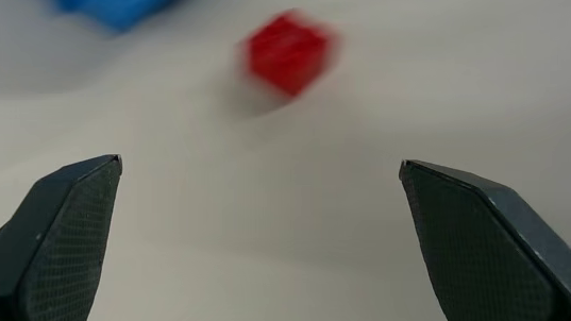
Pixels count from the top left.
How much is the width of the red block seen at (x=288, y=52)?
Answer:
3.7cm.
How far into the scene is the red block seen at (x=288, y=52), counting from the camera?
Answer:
18.6cm.
